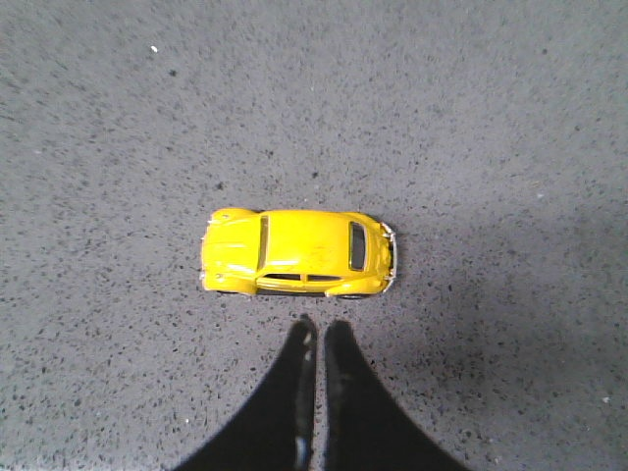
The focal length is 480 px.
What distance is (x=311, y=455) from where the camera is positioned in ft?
0.317

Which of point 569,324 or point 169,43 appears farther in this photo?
point 169,43

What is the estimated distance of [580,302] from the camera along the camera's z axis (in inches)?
10.80

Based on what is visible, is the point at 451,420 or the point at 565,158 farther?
the point at 565,158

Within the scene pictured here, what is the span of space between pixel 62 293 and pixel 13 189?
0.255 ft

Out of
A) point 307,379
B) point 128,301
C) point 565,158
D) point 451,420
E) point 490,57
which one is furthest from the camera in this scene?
point 490,57

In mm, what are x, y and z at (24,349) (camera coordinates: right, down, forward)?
(-164, 70, 270)

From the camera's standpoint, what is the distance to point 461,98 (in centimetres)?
31.9

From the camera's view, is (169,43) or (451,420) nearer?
(451,420)

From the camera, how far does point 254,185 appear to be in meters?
0.301

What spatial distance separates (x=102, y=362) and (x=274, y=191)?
13.7 cm

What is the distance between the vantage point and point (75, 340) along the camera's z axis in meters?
0.271

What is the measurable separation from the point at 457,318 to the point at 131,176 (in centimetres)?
21.6

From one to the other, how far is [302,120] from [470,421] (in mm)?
204

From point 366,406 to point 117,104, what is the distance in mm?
301

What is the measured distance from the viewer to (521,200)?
0.295 m

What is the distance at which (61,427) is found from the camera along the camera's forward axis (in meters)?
0.257

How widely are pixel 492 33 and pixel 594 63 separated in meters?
0.070

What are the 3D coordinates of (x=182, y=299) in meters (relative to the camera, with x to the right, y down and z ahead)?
(-0.079, 0.043, 0.279)

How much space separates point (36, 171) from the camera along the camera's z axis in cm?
30.6

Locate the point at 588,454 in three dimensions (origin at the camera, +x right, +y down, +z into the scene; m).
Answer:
(0.139, 0.118, 0.249)

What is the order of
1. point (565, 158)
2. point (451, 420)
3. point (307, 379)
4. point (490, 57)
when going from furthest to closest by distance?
point (490, 57)
point (565, 158)
point (451, 420)
point (307, 379)

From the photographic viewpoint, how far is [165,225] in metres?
0.293
